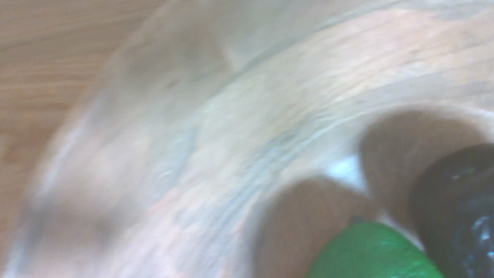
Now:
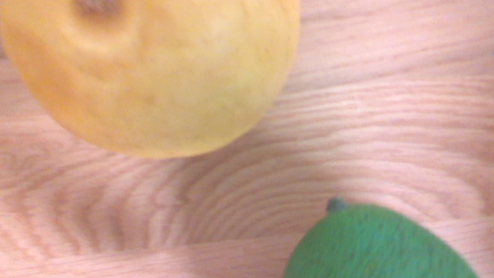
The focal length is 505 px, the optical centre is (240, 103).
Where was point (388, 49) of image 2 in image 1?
out of view
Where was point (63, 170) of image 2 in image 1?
out of view
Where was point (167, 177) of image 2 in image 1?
out of view
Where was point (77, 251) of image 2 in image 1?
out of view
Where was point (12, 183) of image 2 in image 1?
out of view
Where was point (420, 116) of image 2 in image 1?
out of view
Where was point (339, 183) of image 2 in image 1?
out of view
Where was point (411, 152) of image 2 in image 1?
out of view
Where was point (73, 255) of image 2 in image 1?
out of view
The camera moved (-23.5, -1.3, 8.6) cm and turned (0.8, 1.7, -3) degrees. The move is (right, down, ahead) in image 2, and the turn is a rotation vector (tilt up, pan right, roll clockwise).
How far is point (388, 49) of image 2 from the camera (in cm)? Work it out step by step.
Same point in image 1: out of view, so can't triangulate
Depth by eye ~ 18.4 cm
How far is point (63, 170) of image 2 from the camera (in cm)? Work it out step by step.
Same point in image 1: out of view, so can't triangulate
Depth by eye ~ 17.8 cm
